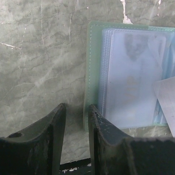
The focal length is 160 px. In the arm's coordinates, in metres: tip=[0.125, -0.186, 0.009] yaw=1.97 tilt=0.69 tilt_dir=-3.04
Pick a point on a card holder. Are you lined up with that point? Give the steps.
Card holder: at (94, 54)
Where the gripper would land if lowered vertically: (75, 105)
Gap right in the picture ≈ 0.017 m
Gap up in the picture ≈ 0.049 m
Picture right, in the arm's axes = (cos(yaw), sin(yaw)) = (cos(1.97), sin(1.97)) = (-0.389, 0.921)
Picture up, in the arm's axes = (-sin(yaw), cos(yaw)) = (-0.921, -0.389)
Move = gap right · picture right + gap up · picture up = 0.017 · (-0.389, 0.921) + 0.049 · (-0.921, -0.389) = (-0.052, -0.003) m
Target = tip + move = (0.125, -0.186) + (-0.052, -0.003) = (0.073, -0.189) m
Length of the move = √((-0.052)² + (-0.003)²) = 0.052 m
Lined up (within 0.02 m)? 0.052 ≥ 0.02, so no
